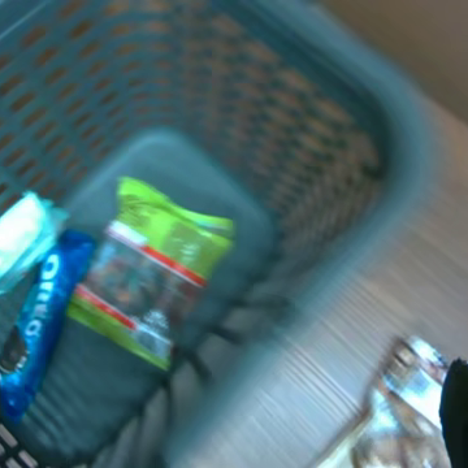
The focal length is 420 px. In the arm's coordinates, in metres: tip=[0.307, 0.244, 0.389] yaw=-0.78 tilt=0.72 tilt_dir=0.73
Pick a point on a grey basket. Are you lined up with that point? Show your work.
Grey basket: pixel (219, 98)
Going straight down, the gripper lands at: (193, 357)
Offset right in the image ≈ 0.019 m
Offset up in the image ≈ 0.238 m
Image right, in the arm's axes = (cos(yaw), sin(yaw)) = (cos(-0.78), sin(-0.78)) = (0.711, -0.703)
Image up, in the arm's axes = (-sin(yaw), cos(yaw)) = (0.703, 0.711)
Move = offset right × image right + offset up × image up = 0.019 × (0.711, -0.703) + 0.238 × (0.703, 0.711) = (0.181, 0.156) m
New position = tip + move = (0.307, 0.244) + (0.181, 0.156) = (0.488, 0.400) m
Length of the move = √(0.181² + 0.156²) = 0.239 m
Lined up (within 0.02 m)? 0.239 ≥ 0.02, so no
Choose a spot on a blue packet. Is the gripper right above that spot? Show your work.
Blue packet: pixel (63, 267)
Going straight down, the gripper lands at: (193, 357)
Offset right in the image ≈ -0.139 m
Offset up in the image ≈ 0.091 m
Image right, in the arm's axes = (cos(yaw), sin(yaw)) = (cos(-0.78), sin(-0.78)) = (0.711, -0.703)
Image up, in the arm's axes = (-sin(yaw), cos(yaw)) = (0.703, 0.711)
Move = offset right × image right + offset up × image up = -0.139 × (0.711, -0.703) + 0.091 × (0.703, 0.711) = (-0.035, 0.162) m
New position = tip + move = (0.307, 0.244) + (-0.035, 0.162) = (0.272, 0.406) m
Length of the move = √((-0.035)² + 0.162²) = 0.166 m
Lined up (within 0.02 m)? 0.166 ≥ 0.02, so no
